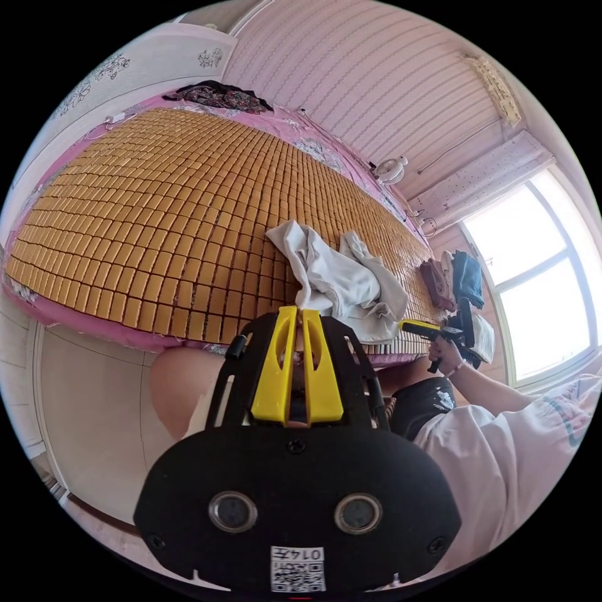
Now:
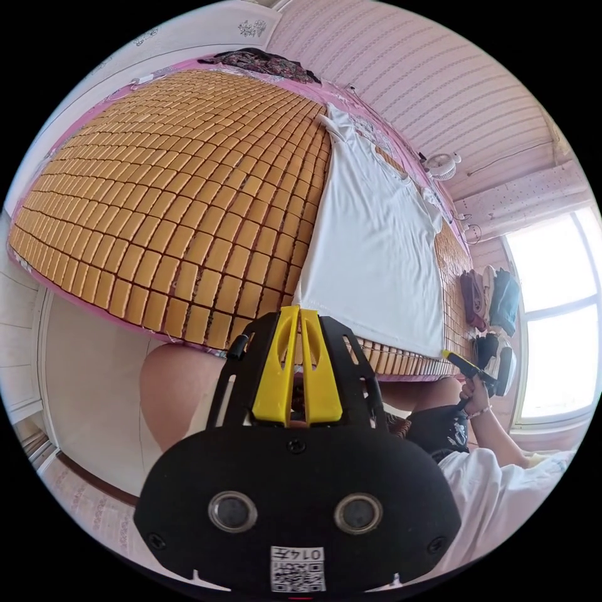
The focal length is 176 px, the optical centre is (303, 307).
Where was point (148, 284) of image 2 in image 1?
[155, 299]
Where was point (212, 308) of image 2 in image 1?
[207, 314]
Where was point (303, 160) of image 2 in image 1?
[261, 192]
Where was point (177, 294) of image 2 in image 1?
[179, 304]
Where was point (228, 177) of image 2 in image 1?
[205, 214]
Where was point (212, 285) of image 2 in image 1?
[205, 296]
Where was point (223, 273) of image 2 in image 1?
[212, 286]
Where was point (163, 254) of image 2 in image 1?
[165, 276]
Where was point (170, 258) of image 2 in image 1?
[170, 278]
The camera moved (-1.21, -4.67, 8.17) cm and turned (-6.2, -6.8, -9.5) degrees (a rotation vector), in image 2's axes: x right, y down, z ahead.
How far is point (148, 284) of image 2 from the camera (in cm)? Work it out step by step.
In image 1: (155, 299)
Lens distortion: too large to triangulate
Estimated depth ≈ 16.6 cm
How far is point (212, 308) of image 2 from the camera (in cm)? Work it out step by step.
In image 1: (207, 314)
Lens distortion: too large to triangulate
Estimated depth ≈ 20.3 cm
